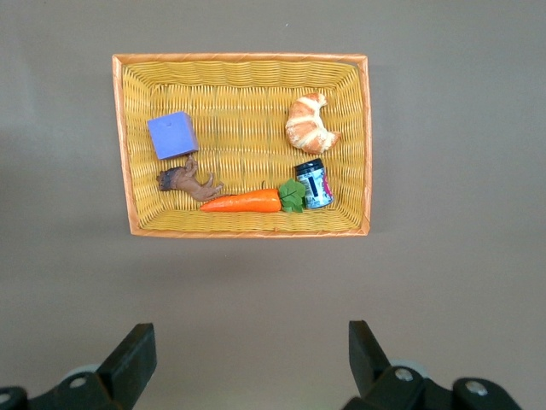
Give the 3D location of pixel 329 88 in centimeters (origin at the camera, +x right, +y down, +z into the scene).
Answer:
(9.2, -19.9, 55.7)

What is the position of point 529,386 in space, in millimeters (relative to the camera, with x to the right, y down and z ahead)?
(492, 349, 635)

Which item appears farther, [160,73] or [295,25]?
[295,25]

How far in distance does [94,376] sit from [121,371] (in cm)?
1.0

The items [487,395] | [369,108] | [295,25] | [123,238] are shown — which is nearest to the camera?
[487,395]

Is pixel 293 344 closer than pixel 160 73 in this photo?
No

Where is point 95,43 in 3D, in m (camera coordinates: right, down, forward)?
(-0.302, -0.272, 0.549)

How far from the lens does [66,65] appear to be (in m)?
0.552

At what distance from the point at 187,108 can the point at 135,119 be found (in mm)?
86

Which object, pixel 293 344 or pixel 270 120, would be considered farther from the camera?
pixel 293 344

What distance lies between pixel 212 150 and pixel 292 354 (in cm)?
40.3

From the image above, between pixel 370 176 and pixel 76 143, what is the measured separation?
0.502 m

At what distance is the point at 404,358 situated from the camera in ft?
2.051

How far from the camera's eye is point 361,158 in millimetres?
535

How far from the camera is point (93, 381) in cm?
10.4

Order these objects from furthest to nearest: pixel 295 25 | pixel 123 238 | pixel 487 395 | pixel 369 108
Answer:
pixel 123 238 → pixel 295 25 → pixel 369 108 → pixel 487 395

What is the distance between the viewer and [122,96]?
1.621 feet

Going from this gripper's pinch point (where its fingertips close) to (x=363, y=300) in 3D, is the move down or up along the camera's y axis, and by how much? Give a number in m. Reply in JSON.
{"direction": "down", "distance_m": 0.114}

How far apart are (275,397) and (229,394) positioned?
0.289 ft

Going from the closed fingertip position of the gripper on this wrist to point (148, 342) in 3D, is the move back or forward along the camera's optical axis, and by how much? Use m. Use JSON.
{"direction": "back", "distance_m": 0.023}

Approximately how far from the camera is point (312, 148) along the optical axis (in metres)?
0.543

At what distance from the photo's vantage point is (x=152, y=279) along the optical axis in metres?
0.596

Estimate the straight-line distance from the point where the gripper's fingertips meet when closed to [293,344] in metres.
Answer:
0.496

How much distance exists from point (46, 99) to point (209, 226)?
35.5 cm

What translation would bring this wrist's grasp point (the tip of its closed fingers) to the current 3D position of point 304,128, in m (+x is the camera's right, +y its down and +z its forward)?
(0.059, -0.185, 0.367)

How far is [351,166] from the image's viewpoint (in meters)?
0.556

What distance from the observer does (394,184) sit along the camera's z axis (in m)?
0.585
